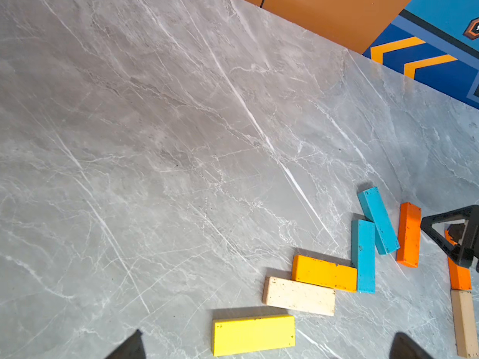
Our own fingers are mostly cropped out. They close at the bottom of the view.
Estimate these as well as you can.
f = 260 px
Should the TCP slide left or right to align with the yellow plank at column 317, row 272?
right
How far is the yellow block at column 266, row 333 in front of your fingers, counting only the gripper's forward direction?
approximately 0.121 metres
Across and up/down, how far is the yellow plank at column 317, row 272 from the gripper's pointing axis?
0.057 metres to the right, 0.122 metres down
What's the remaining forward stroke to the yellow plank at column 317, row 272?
approximately 0.179 metres
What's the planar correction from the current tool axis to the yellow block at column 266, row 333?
0.004 metres to the left, 0.148 metres down
